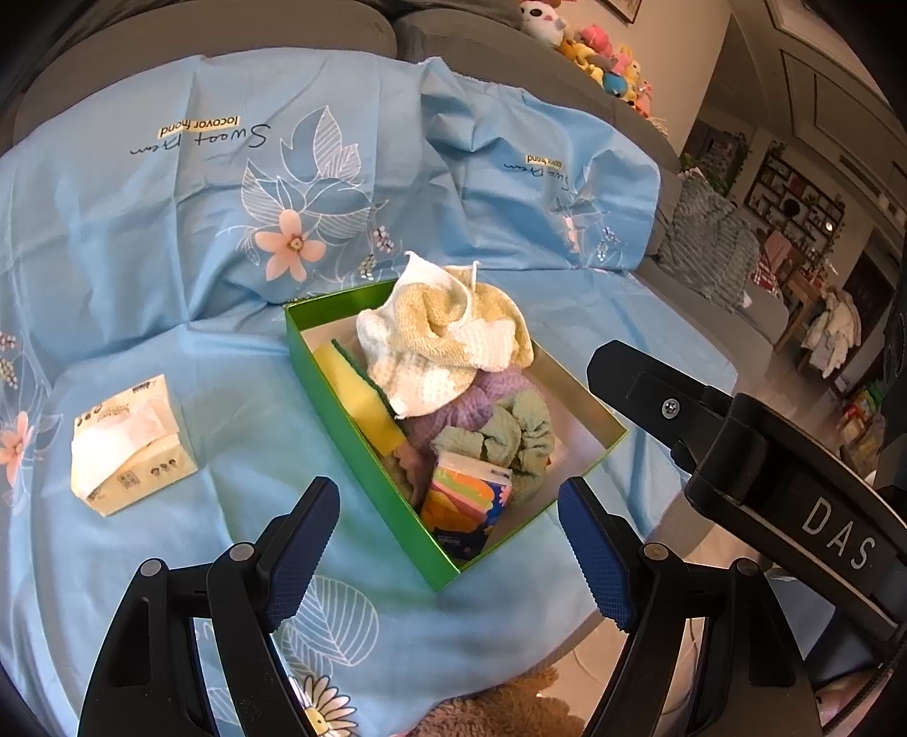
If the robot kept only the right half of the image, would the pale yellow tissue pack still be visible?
no
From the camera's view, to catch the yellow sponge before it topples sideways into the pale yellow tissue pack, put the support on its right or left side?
left
